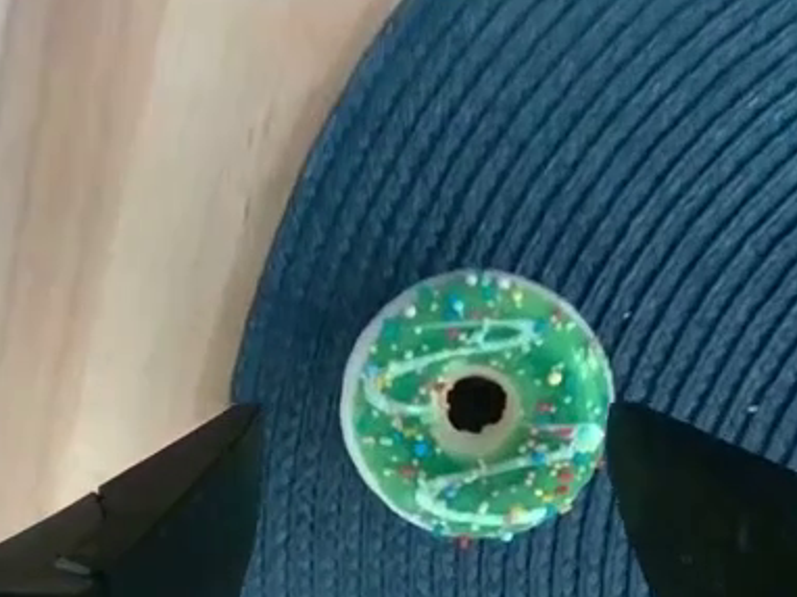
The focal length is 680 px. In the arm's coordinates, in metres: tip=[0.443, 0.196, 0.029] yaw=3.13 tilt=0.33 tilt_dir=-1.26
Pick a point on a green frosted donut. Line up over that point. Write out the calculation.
Green frosted donut: pixel (476, 399)
Going straight down, the gripper lands at: (452, 423)
Offset right in the image ≈ 0.004 m
Offset up in the image ≈ 0.004 m
Image right, in the arm's axes = (cos(yaw), sin(yaw)) = (cos(3.13), sin(3.13)) = (-1.000, 0.012)
Image up, in the arm's axes = (-sin(yaw), cos(yaw)) = (-0.012, -1.000)
Move = offset right * image right + offset up * image up = 0.004 * (-1.000, 0.012) + 0.004 * (-0.012, -1.000) = (-0.004, -0.004) m
New position = tip + move = (0.443, 0.196) + (-0.004, -0.004) = (0.439, 0.192) m
Length of the move = sqrt((-0.004)^2 + (-0.004)^2) = 0.006 m
Lined up to begin with (within 0.02 m)? 0.006 < 0.02, so yes
